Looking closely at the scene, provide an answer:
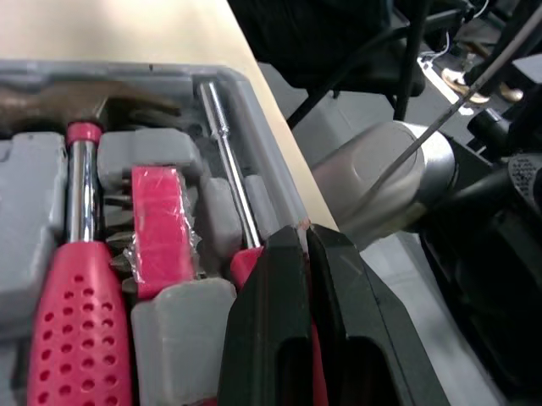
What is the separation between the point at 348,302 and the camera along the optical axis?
65 mm

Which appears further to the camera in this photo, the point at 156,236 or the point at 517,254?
the point at 517,254

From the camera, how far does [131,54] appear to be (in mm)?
185

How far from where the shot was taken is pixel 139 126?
141 millimetres

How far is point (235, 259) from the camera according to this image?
104mm

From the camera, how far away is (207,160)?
131 mm

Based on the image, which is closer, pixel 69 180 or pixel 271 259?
pixel 271 259

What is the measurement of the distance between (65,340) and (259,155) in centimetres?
8.7

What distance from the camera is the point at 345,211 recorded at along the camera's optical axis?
286mm

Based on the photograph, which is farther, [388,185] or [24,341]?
[388,185]

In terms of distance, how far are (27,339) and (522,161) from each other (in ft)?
0.893

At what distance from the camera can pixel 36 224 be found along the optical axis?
96 millimetres

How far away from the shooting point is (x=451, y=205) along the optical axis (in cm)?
25.9

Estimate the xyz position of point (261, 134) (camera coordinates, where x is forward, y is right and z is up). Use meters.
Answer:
(0.137, -0.006, 0.029)

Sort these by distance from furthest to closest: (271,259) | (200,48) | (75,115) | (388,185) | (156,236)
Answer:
(388,185)
(200,48)
(75,115)
(156,236)
(271,259)

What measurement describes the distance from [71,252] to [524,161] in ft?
0.846

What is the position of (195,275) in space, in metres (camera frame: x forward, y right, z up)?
(0.099, -0.024, -0.021)

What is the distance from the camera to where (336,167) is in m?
0.301

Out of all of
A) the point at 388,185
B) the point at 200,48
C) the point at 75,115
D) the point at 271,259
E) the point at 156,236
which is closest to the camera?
the point at 271,259

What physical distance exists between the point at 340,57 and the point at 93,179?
785 mm

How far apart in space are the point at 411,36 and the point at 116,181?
79.8 cm

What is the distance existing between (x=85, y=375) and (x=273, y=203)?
0.074 m

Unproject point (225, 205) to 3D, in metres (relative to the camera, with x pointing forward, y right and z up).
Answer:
(0.116, -0.017, 0.000)
